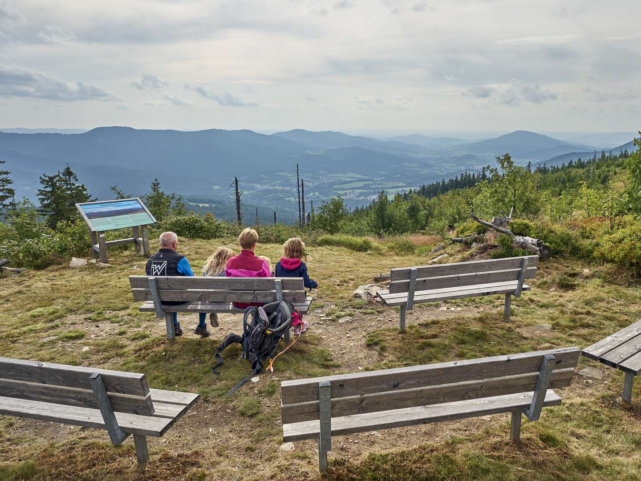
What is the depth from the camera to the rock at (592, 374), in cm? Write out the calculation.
Edge pixels: (578, 370), (604, 375)
Physical size parallel to the image plane ≈ 33.7 cm
Apparent size = √((604 − 578)² + (375 − 370)²) = 26 px
Focal length ≈ 370 px
Depth = focal length × physical size / apparent size = 370 × 33.7 / 26 = 479.6 cm
